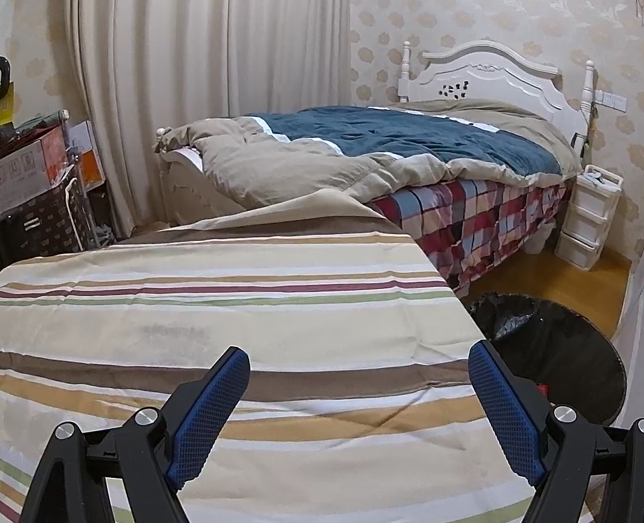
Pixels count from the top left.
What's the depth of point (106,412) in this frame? Approximately 20.8 cm.
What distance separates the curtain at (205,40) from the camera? Its depth is about 157.3 cm.
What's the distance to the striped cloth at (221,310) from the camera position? Estimated at 32.7 cm.
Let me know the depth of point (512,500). Point (512,500) sits about 14.2 cm away.
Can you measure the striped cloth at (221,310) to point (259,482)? My estimate is 18.9 cm.
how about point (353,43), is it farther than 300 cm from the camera No.
